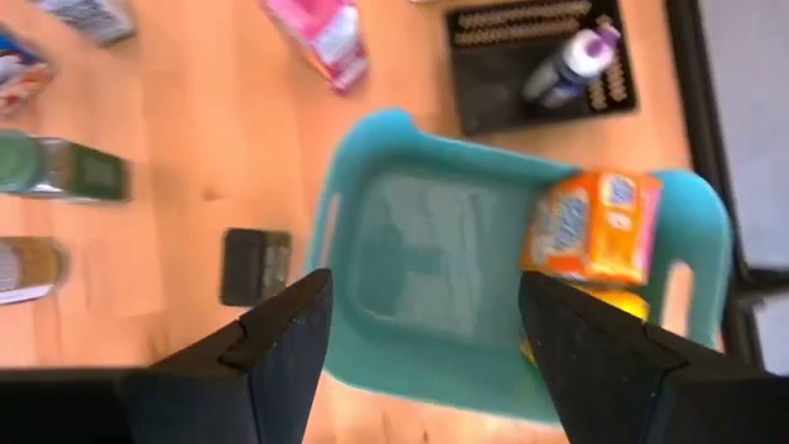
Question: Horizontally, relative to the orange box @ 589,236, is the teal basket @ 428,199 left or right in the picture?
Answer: Left

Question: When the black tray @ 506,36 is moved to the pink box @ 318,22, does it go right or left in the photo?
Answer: Left

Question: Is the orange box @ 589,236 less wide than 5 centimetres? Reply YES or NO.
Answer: NO

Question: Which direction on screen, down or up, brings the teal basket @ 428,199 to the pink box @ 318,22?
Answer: Up

